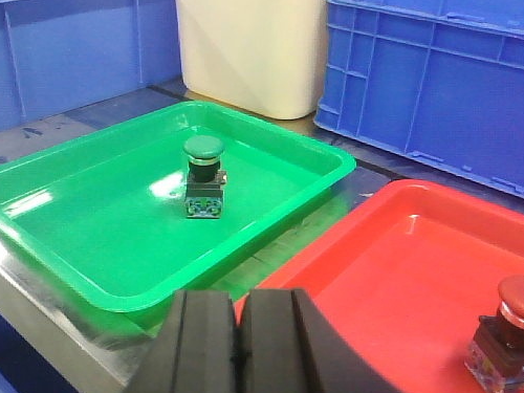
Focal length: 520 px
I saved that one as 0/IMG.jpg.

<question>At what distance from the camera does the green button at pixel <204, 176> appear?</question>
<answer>46.6 centimeters</answer>
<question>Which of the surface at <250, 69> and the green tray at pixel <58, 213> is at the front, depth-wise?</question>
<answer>the green tray at pixel <58, 213></answer>
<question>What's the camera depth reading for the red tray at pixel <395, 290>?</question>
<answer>41.3 centimeters</answer>
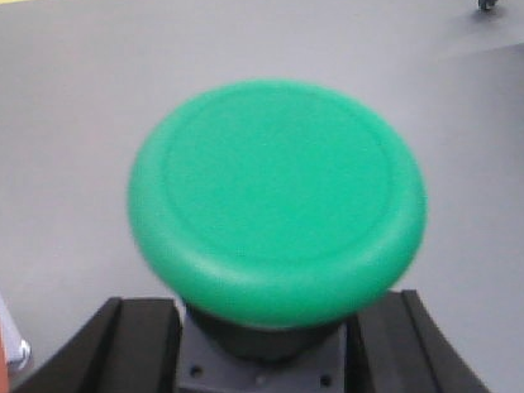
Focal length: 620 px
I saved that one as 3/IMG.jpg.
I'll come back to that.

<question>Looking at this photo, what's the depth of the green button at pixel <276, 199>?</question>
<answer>7.7 centimeters</answer>
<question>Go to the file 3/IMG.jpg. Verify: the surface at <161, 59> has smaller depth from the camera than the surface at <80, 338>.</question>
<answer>nope</answer>
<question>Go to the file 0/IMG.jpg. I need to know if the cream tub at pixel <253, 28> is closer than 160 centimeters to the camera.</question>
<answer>yep</answer>
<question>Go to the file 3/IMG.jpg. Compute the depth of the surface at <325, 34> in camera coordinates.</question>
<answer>188.0 centimeters</answer>
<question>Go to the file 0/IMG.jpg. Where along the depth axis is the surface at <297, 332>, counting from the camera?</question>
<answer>10.3 centimeters</answer>
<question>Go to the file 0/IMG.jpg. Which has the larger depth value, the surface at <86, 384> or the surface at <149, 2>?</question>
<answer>the surface at <149, 2></answer>
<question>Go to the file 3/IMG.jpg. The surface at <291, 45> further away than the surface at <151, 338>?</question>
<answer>yep</answer>
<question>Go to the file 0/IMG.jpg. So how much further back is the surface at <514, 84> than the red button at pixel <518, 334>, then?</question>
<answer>19.8 centimeters</answer>
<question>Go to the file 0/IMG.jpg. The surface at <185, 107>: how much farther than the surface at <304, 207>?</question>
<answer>16.6 centimeters</answer>
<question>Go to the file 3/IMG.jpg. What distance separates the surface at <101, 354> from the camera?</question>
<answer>9.8 centimeters</answer>
